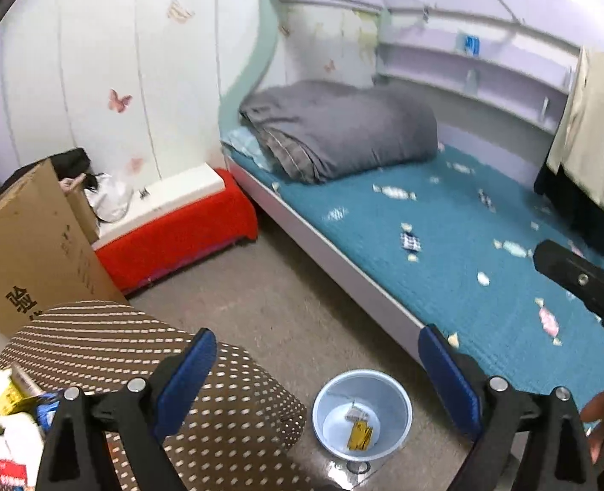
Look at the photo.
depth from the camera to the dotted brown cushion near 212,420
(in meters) It's about 0.168 m away.
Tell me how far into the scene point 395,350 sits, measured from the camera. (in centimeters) It's about 89.4 cm away.
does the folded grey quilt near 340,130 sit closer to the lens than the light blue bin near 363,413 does no
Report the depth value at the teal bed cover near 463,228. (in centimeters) Somewhere near 77.5 cm.
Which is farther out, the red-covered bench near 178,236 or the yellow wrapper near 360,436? The red-covered bench is deeper.
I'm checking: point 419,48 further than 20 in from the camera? yes
